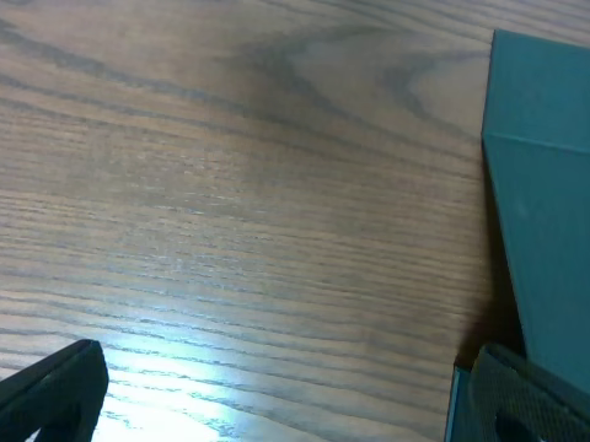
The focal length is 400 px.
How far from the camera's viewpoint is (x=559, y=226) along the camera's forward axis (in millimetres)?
257

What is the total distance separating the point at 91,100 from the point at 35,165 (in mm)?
55

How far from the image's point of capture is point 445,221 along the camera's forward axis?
28.3 centimetres

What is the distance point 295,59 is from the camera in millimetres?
272

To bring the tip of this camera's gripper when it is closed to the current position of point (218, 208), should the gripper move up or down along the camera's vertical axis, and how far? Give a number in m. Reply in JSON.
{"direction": "up", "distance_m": 0.042}

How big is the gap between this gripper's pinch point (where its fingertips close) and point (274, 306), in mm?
173

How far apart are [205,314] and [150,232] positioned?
0.212ft

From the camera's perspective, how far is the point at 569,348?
217 millimetres

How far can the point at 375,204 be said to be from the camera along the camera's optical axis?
277 millimetres

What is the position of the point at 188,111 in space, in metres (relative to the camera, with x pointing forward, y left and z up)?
(0.262, 0.071, 0.073)

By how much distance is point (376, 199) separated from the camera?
277 millimetres

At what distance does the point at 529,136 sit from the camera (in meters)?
0.291

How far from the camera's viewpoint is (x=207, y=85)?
0.264m

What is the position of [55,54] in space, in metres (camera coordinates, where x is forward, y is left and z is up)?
(0.253, 0.155, 0.108)

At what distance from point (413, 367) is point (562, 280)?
10.8 centimetres

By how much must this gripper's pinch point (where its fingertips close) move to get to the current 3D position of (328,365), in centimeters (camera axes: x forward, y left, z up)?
(17.4, -2.6, -6.4)

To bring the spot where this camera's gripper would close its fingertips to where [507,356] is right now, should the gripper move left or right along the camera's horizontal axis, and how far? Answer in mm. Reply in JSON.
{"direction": "right", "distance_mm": 48}

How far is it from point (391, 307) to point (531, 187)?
12.4cm

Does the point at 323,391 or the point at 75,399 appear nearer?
the point at 75,399

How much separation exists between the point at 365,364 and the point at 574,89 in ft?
0.829

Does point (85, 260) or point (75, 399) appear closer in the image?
point (75, 399)

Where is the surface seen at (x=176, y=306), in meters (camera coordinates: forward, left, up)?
(0.258, 0.077, -0.056)

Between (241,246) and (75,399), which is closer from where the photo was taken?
(75,399)

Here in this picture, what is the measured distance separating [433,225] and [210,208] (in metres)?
0.154

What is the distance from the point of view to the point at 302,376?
10.51 inches
